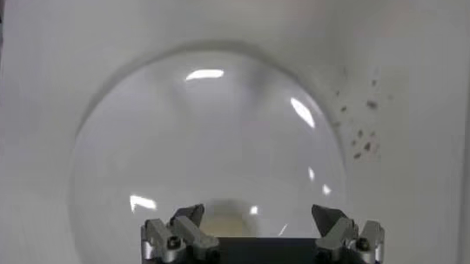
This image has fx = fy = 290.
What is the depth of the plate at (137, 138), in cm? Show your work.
True span ≈ 30.4 cm
Edge pixels: (72, 212), (323, 114)
Span in the image = sqrt((323 - 72)^2 + (212 - 114)^2) = 269 px
Distance from the camera = focal length * true span / span in the image = 290 * 30.4 / 269 = 32.8 cm
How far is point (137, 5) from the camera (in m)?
0.334
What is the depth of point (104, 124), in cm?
31.2
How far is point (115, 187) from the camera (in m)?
0.326
